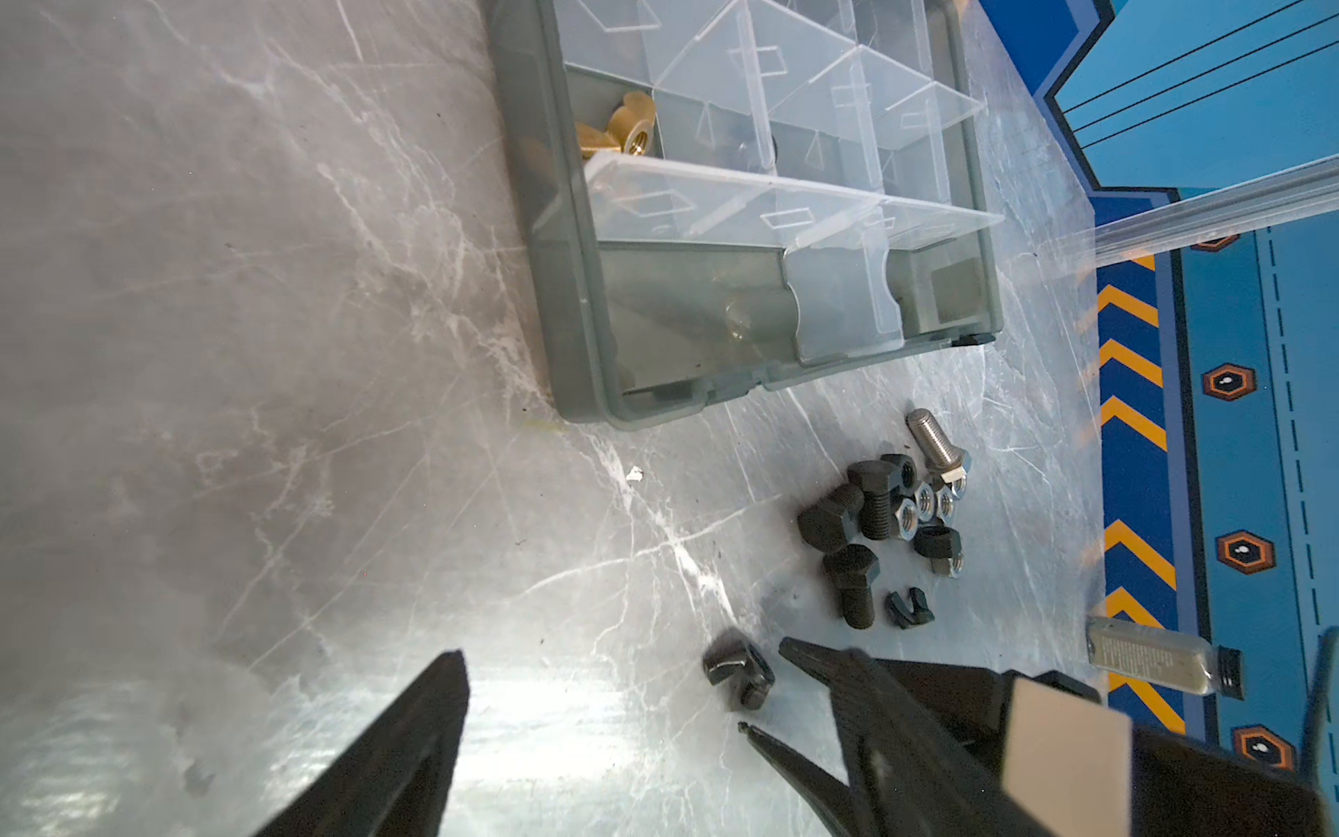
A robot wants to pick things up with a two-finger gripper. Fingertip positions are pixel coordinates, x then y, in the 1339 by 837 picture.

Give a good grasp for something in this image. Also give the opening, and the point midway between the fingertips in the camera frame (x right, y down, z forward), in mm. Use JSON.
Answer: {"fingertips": [[788, 557], [835, 490]], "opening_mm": 51, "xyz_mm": [84, 55, 246]}

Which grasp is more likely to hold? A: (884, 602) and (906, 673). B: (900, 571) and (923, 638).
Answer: B

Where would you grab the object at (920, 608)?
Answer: [[905, 574], [905, 646]]

